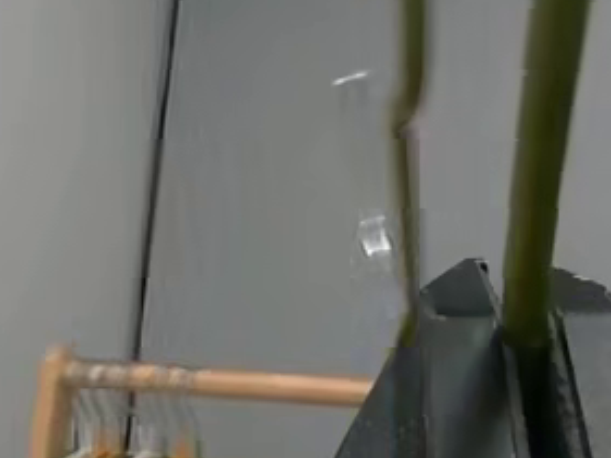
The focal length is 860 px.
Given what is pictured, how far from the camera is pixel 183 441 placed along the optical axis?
811 mm

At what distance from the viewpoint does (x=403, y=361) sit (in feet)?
0.245

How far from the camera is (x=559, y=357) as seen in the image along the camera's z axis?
7.1 centimetres

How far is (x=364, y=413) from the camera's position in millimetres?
72

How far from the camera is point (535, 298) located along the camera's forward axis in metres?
0.074

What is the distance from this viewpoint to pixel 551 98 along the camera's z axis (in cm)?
6.7

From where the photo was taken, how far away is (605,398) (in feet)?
0.219

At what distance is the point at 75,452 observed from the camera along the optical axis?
0.824m
